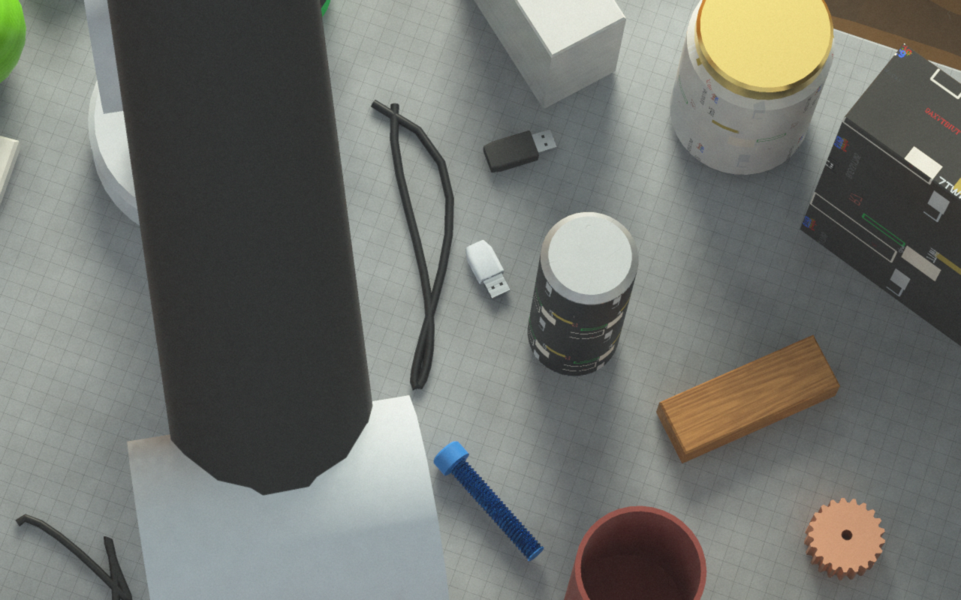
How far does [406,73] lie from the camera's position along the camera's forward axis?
1.844m

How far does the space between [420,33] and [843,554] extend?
0.402 metres

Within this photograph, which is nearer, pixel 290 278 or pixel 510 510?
pixel 290 278

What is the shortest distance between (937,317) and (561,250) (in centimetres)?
25.5

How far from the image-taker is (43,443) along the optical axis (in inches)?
69.28

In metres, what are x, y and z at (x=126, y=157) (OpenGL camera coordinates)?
(-0.203, 0.082, -1.782)

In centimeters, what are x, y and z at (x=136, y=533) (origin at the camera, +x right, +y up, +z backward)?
(-19.4, -13.2, -174.5)

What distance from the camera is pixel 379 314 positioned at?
179.4 centimetres

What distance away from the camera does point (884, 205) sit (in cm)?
171.6

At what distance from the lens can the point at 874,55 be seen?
1.861 m

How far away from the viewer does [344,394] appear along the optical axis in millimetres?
1185

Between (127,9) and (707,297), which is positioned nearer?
(127,9)

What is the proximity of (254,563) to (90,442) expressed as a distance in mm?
607

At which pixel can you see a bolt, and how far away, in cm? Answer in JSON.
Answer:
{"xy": [486, 498], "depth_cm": 174.4}

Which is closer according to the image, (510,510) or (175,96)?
(175,96)

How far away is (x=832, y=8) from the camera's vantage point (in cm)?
259.7

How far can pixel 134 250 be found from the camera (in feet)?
5.907

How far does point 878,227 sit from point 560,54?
0.206 m
